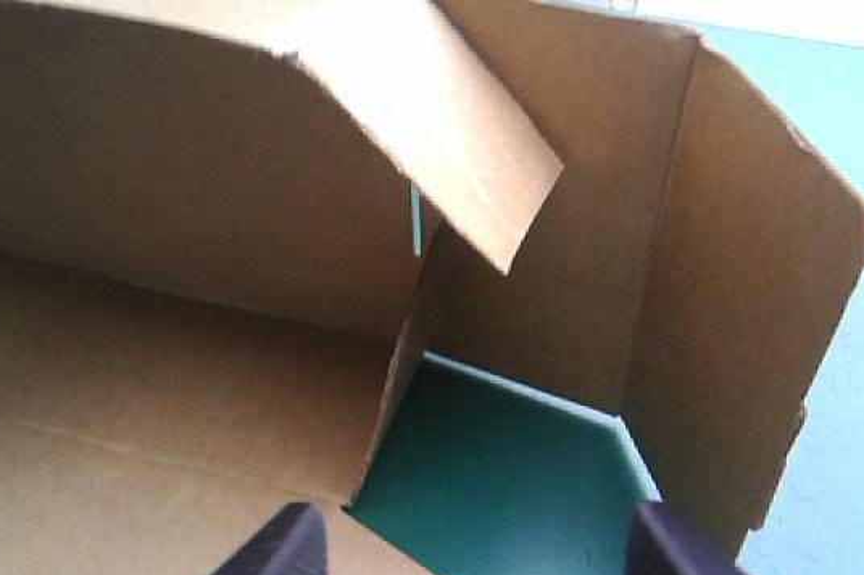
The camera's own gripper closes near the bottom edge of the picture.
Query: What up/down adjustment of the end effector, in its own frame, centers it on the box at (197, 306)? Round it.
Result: down 5 cm
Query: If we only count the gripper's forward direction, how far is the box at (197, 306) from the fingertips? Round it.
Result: approx. 29 cm
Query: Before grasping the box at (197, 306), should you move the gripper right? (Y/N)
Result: N
